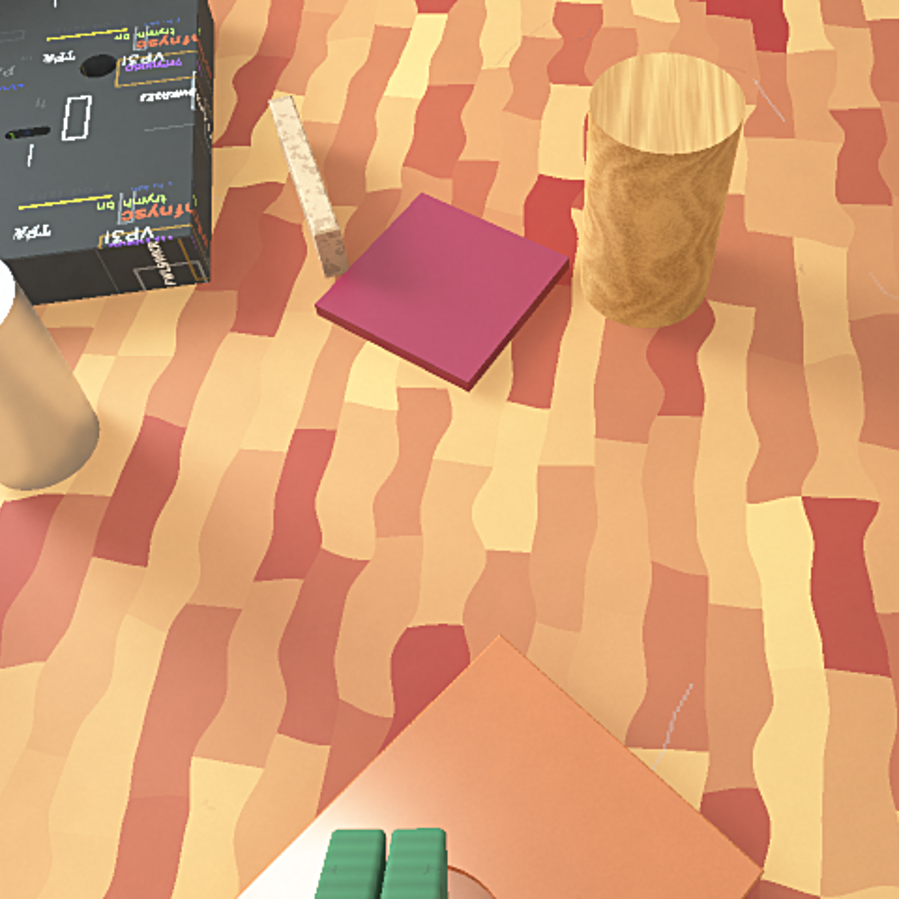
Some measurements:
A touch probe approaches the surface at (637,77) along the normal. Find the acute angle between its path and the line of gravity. 0 deg
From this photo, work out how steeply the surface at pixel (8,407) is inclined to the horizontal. 89 deg
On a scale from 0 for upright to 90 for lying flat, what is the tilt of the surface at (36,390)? 1 deg
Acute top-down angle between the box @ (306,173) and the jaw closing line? 71 deg
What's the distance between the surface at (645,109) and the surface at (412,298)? 9.6 centimeters
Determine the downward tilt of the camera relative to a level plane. 57 deg
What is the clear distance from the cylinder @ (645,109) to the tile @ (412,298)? 0.4 centimeters
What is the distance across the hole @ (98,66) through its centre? 1.4 centimeters
